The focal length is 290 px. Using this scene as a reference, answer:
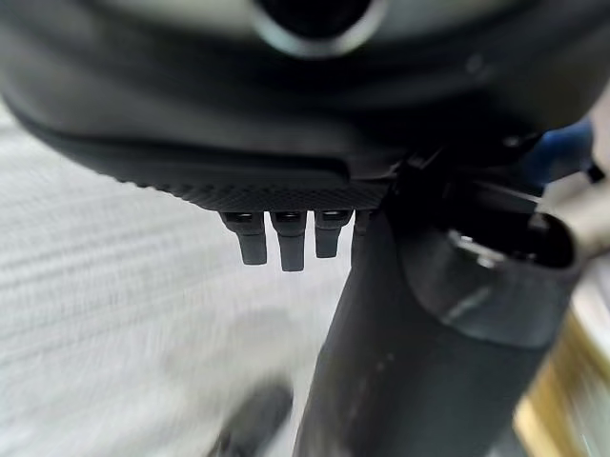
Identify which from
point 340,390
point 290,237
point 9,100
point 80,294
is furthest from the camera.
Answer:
point 80,294

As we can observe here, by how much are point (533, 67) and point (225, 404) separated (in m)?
0.461

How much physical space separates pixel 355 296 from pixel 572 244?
4.5cm

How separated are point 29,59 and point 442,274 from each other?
0.249 ft

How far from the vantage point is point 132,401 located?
14.61 inches

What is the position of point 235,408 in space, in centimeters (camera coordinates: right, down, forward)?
(-11.4, 23.1, 39.8)

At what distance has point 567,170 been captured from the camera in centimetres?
6.2

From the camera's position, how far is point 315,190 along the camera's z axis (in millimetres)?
80

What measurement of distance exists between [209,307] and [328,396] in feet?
1.232

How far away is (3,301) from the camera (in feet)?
1.185

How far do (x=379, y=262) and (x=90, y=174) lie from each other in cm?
51.0

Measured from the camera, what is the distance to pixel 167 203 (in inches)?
17.28

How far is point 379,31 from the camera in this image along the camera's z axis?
0.133 feet

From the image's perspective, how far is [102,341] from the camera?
0.377 metres

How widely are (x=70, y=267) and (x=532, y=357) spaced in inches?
19.77

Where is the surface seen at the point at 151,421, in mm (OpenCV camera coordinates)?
(-215, 232, 371)

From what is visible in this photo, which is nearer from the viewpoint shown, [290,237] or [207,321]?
[290,237]

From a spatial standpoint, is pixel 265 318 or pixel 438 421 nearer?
pixel 438 421

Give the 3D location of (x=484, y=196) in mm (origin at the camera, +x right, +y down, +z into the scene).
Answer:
(35, -9, 60)

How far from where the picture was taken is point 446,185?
6.3cm

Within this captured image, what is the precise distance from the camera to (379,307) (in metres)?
0.067

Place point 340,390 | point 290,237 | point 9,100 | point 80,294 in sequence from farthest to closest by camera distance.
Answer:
point 80,294
point 290,237
point 340,390
point 9,100

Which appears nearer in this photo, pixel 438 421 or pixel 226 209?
pixel 438 421
